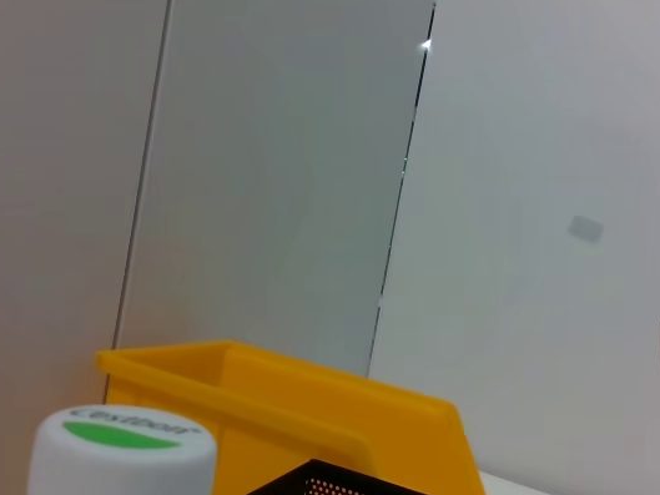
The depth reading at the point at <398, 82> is 81.7 centimetres.
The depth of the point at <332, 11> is 67.8 centimetres.
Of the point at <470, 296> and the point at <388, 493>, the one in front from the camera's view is the point at <388, 493>.
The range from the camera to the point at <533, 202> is 79.8 centimetres.
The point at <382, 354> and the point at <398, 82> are 30.0 centimetres apart.
